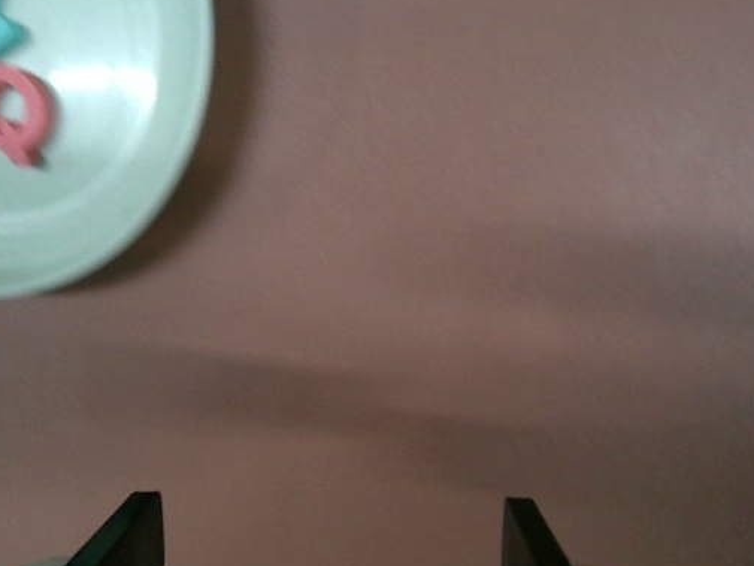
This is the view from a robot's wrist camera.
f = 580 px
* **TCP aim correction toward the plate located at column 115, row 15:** left by 9cm, then up by 17cm
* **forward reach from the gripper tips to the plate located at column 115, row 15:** 7cm
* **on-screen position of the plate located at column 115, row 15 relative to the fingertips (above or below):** above
